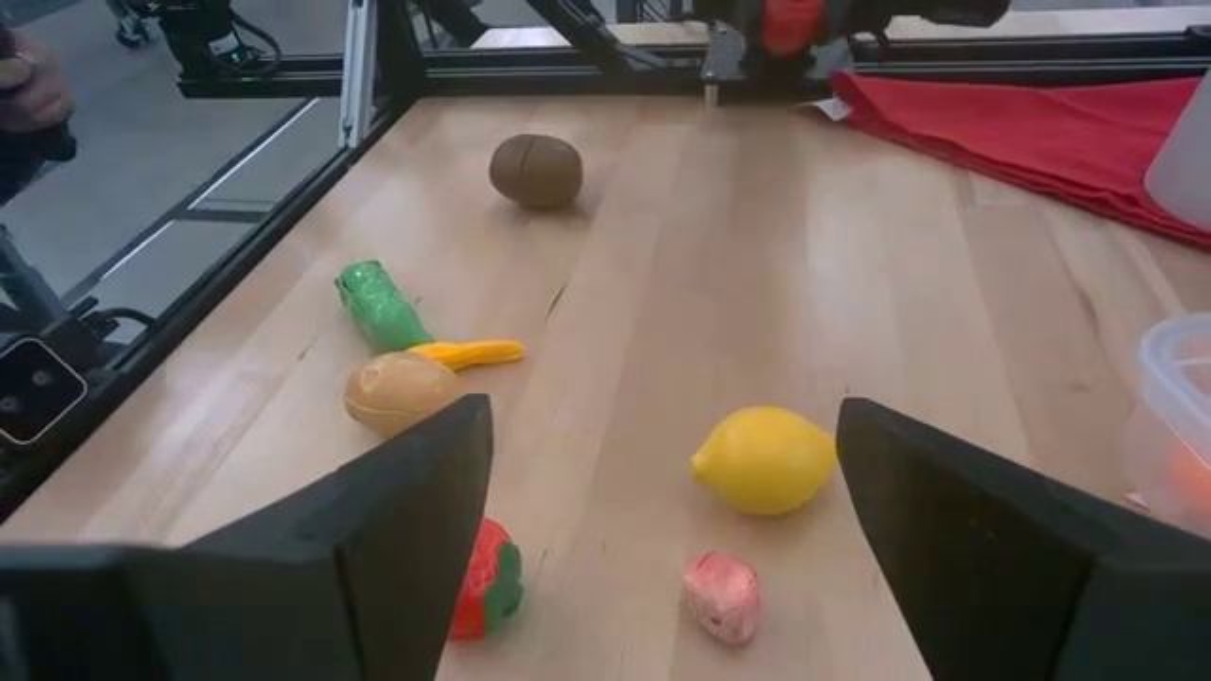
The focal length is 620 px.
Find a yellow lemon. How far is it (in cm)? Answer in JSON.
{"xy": [763, 460], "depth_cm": 23.7}
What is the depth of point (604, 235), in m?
0.416
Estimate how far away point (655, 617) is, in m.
0.234
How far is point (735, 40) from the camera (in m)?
0.567
